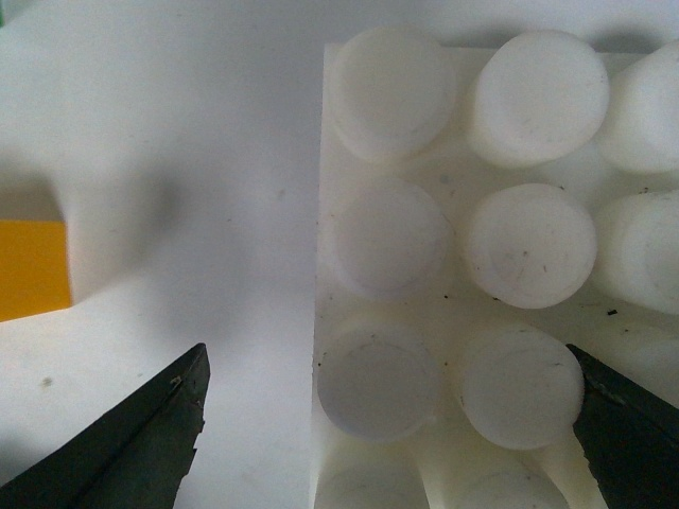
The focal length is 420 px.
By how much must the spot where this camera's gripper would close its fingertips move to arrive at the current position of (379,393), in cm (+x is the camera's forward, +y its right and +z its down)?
(-1.5, 0.0, 0.5)

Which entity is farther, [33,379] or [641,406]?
[33,379]

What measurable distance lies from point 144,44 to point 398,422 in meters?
0.135

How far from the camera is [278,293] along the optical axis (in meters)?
0.132

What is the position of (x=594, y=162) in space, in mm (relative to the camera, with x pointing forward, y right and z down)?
(96, 59, -22)

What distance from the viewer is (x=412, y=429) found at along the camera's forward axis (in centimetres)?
8.5

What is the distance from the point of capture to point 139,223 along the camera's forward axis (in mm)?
139

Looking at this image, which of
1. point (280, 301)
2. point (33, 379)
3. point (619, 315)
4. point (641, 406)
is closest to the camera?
point (641, 406)

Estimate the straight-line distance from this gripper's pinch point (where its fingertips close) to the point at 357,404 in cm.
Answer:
1.7

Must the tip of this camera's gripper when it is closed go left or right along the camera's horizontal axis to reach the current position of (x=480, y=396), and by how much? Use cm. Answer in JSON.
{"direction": "right", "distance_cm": 2.1}

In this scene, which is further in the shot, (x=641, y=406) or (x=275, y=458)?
(x=275, y=458)

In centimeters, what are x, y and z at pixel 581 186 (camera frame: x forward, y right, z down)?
(9.7, 5.6, -1.7)

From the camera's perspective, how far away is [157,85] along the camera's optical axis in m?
0.134

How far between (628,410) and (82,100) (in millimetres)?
173

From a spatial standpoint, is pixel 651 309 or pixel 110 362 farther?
pixel 110 362

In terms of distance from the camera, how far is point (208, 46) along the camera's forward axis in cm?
13.0

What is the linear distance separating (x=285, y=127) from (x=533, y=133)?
0.237ft

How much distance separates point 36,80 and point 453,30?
13.7 centimetres

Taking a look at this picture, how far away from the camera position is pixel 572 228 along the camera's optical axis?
8.3 centimetres

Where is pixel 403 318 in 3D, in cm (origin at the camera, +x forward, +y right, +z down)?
(9.7, 1.5, 1.4)

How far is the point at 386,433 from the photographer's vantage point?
0.086m

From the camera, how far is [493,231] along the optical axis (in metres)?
0.084

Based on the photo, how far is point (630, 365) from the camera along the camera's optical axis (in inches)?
3.51

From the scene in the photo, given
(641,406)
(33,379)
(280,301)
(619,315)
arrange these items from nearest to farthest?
(641,406) < (619,315) < (280,301) < (33,379)

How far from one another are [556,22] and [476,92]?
0.160ft

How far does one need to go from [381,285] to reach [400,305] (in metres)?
0.016

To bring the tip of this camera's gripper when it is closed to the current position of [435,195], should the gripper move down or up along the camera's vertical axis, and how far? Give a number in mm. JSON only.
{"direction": "up", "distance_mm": 37}
